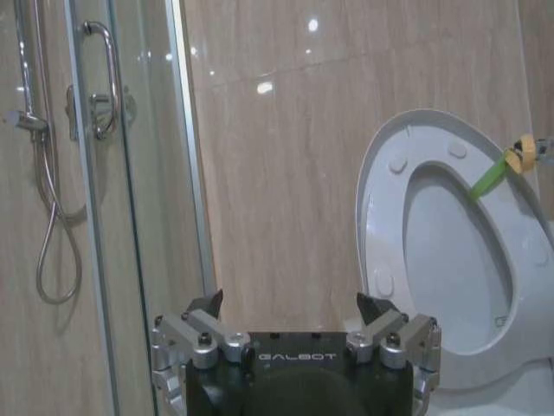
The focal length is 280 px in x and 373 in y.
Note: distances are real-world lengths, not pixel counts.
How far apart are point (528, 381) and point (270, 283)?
2.066 ft

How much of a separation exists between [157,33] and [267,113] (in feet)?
1.269

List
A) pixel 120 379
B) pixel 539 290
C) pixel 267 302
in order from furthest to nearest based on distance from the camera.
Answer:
pixel 267 302, pixel 539 290, pixel 120 379

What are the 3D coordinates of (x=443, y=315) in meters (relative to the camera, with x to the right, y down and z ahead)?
(0.358, 0.165, 0.601)

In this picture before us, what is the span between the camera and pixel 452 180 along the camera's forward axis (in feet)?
2.115

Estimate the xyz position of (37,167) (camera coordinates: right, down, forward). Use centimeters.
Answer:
(-77.7, -11.0, 90.9)

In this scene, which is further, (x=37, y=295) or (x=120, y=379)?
(x=37, y=295)

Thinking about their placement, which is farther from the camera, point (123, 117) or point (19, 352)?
point (19, 352)

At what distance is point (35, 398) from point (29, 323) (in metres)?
0.180

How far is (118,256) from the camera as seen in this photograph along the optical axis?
487 millimetres

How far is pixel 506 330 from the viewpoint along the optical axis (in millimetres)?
546

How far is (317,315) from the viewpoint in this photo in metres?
0.890

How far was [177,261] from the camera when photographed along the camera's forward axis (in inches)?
29.35

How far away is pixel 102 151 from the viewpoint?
50.2 centimetres

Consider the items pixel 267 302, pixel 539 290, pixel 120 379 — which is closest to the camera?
pixel 120 379

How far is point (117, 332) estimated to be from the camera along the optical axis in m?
0.461

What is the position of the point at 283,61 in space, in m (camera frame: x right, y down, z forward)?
(0.018, -0.374, 0.928)

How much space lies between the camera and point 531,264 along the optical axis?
54.9 cm

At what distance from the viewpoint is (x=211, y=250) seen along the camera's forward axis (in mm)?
924

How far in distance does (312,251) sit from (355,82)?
441mm

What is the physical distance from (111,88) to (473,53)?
3.499ft

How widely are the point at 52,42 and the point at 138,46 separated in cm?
50.3

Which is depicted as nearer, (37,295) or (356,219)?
(356,219)
